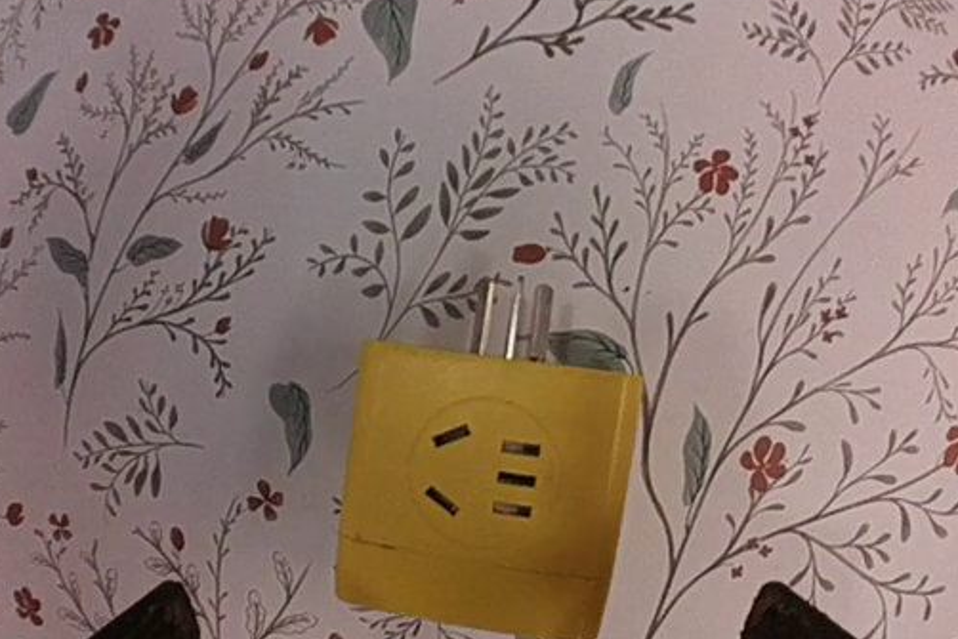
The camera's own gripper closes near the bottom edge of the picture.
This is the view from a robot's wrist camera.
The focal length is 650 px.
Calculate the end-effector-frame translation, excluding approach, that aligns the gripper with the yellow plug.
0.003 meters to the right, 0.003 meters up
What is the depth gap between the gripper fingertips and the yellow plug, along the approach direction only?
0.039 meters
